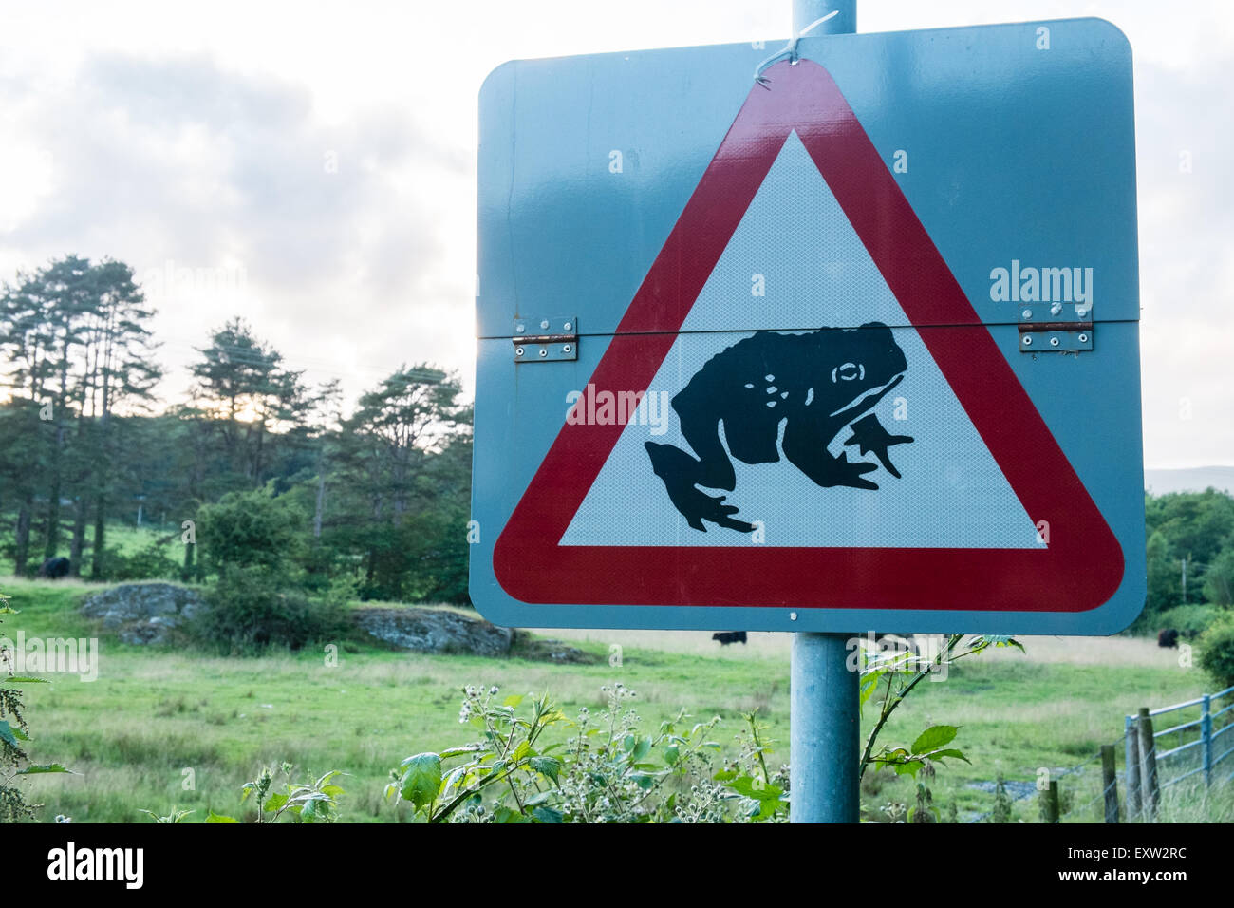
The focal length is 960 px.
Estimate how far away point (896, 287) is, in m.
0.953
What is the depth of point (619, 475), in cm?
97.5
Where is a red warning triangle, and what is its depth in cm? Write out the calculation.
Position in the image: (957, 357)
Edges: (645, 278), (1085, 609)
Size in pixels = √((1085 - 645)² + (609 - 278)²) = 551 px
True size ≈ 54.6 cm
Depth = focal length · true size / size in pixels = 960 · 54.6 / 551 = 95.1 cm
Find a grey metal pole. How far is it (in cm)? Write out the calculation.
Position in the image: (823, 731)
Edges: (821, 635), (826, 821)
Size in pixels = √((826 - 821)² + (821 - 635)²) = 186 px
True size ≈ 17.1 cm
Depth = focal length · true size / size in pixels = 960 · 17.1 / 186 = 88.3 cm
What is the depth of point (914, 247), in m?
0.957
